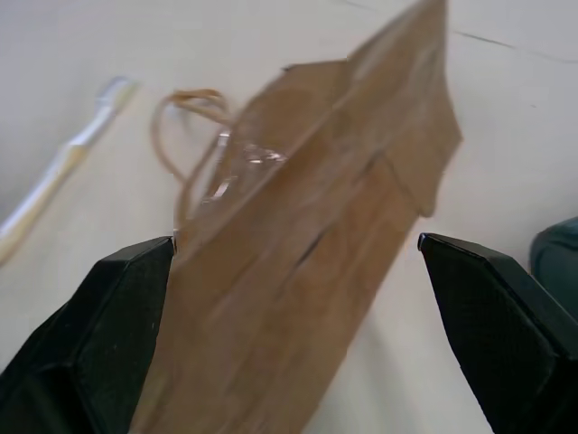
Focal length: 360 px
camera-to-point 166,266 distance - 9.6 centimeters
lens-to-point 531,295 distance - 6.5 centimeters
point 336,356 range from camera - 16.4 centimeters
range to point 100,419 - 6.0 centimeters
point 475,391 ↔ point 166,266 distance - 7.9 centimeters
point 503,327 camera range - 6.6 centimeters
d(point 481,299, point 531,295) - 1.0 centimeters
camera range to point 475,391 - 7.5 centimeters
